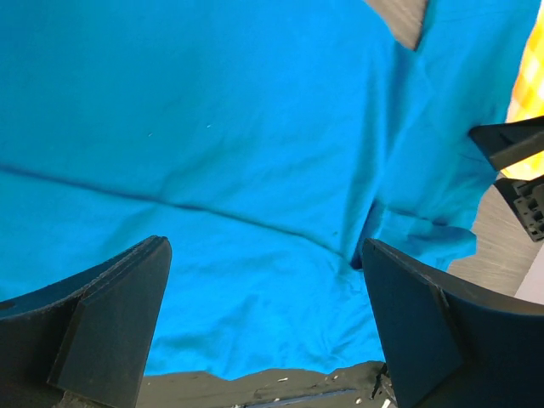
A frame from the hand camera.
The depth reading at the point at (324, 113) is 26.1 centimeters.
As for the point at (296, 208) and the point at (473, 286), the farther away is the point at (296, 208).
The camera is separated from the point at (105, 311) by 9.1 centimeters.
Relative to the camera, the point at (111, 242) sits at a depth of 21.0 centimeters.
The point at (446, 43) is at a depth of 30.3 centimeters.
